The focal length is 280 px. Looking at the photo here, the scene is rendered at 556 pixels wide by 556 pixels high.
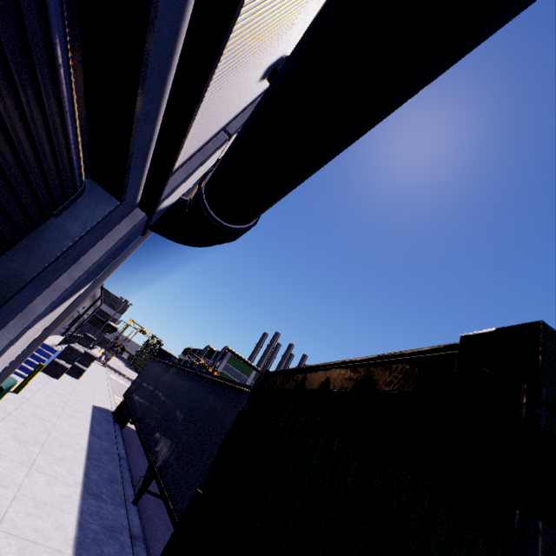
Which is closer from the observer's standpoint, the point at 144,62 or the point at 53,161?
the point at 144,62

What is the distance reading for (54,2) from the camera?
1.42m

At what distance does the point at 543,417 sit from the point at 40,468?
9583 mm

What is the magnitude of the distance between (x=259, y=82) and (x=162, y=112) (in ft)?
11.3

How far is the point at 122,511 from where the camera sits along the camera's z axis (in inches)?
273

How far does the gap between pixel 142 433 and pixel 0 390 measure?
483cm

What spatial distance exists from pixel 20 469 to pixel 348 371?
28.1ft

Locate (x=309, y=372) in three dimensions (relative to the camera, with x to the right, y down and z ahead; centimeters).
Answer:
(17, 51, 152)

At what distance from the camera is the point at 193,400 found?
863cm

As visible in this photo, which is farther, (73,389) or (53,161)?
(73,389)

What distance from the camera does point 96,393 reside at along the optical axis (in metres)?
19.2

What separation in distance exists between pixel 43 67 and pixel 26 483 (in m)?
7.85

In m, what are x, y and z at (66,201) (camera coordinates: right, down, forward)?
(-2.34, -0.84, 3.07)

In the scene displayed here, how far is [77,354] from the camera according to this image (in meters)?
17.8

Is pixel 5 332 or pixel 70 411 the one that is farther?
pixel 70 411

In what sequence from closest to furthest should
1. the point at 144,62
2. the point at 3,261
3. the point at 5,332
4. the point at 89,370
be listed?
the point at 144,62 < the point at 3,261 < the point at 5,332 < the point at 89,370

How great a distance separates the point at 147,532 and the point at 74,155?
920cm

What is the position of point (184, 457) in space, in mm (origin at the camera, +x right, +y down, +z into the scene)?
(-2247, 4316, 6688)

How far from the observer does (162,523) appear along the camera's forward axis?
818 cm

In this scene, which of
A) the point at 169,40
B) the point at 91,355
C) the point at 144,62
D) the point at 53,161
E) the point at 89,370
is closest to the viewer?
the point at 144,62

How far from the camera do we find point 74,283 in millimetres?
3967

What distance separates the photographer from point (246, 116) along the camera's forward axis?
6148 millimetres

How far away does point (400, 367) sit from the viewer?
2.94ft
